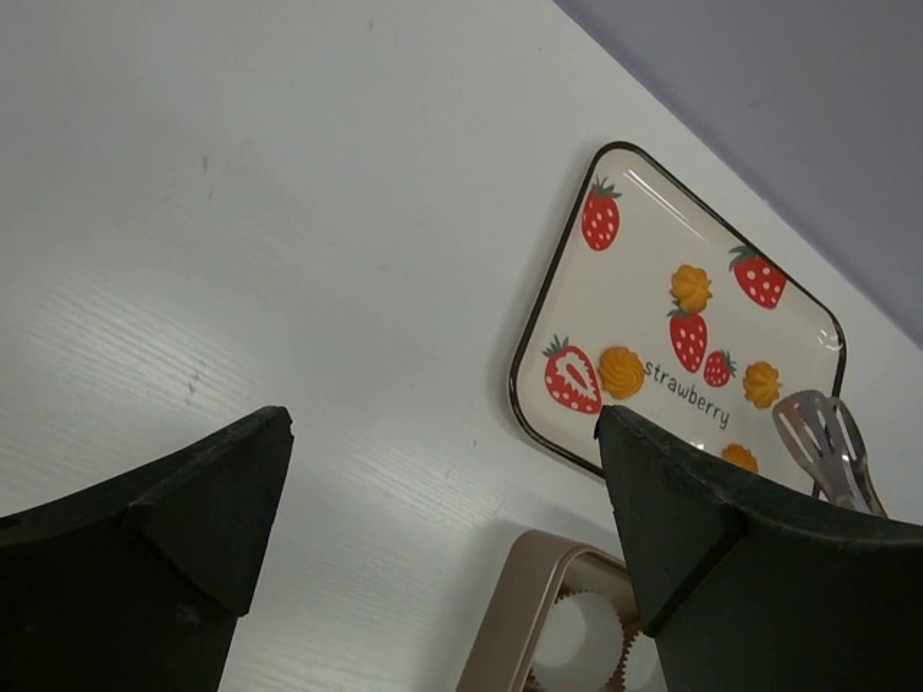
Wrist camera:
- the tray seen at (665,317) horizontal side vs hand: Right.
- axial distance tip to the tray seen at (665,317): 0.245 meters.
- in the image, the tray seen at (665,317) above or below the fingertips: Above.
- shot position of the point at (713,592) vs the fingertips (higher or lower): Lower.
